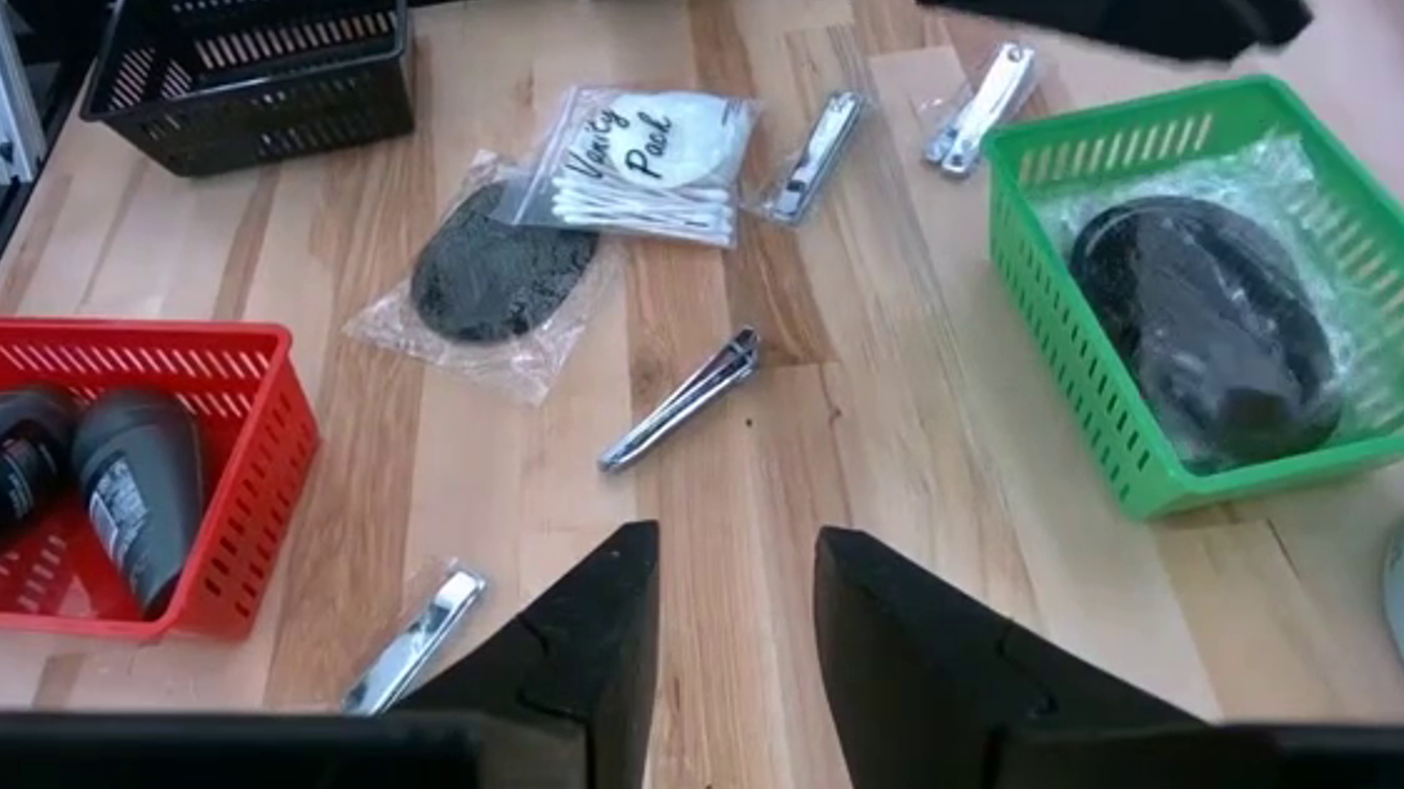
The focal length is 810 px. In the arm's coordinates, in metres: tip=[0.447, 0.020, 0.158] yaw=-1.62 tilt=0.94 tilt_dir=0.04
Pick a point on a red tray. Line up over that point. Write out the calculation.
Red tray: at (236, 523)
Spot straight below the gripper: (757, 768)
Error right in the picture ≈ -0.168 m
Error up in the picture ≈ 0.071 m
Picture right, in the arm's axes = (cos(yaw), sin(yaw)) = (cos(-1.62), sin(-1.62)) = (-0.049, -0.999)
Picture up, in the arm's axes = (-sin(yaw), cos(yaw)) = (0.999, -0.049)
Move = error right × picture right + error up × picture up = -0.168 × (-0.049, -0.999) + 0.071 × (0.999, -0.049) = (0.079, 0.164) m
Goal = tip + move = (0.447, 0.020) + (0.079, 0.164) = (0.526, 0.184) m
Length of the move = √(0.079² + 0.164²) = 0.182 m
Lined up before moving (within 0.02 m)? 0.182 ≥ 0.02, so no
